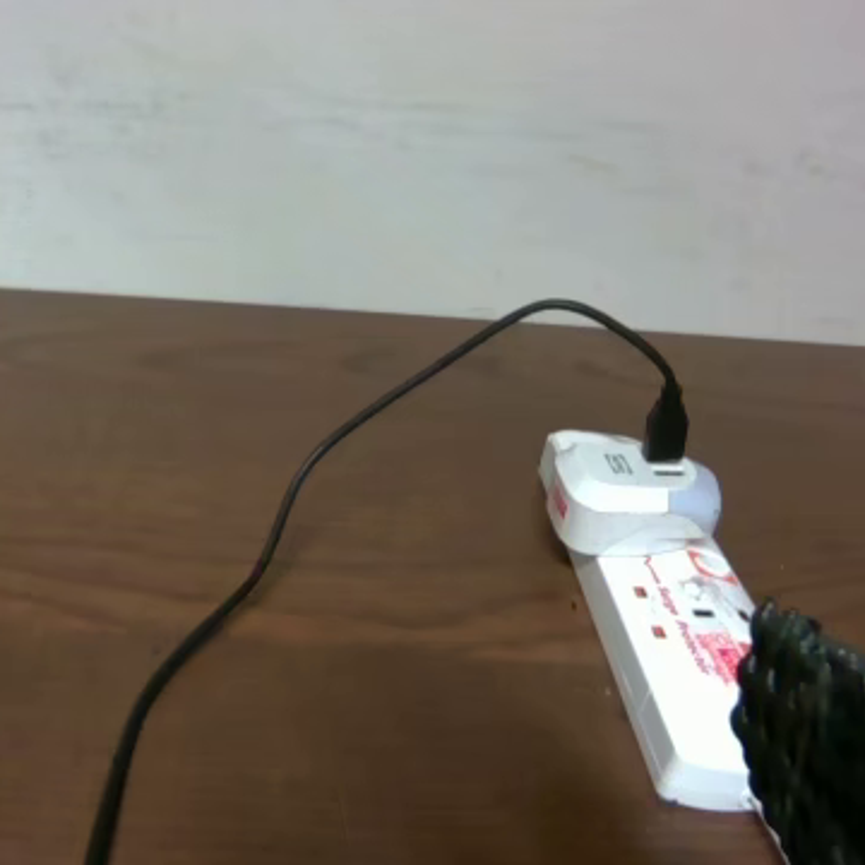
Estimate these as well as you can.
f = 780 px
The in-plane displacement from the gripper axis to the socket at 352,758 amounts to 0.006 m right and 0.150 m down.
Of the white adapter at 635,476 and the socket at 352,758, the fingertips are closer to the socket.
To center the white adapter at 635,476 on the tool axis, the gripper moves 0.129 m right and 0.086 m down.
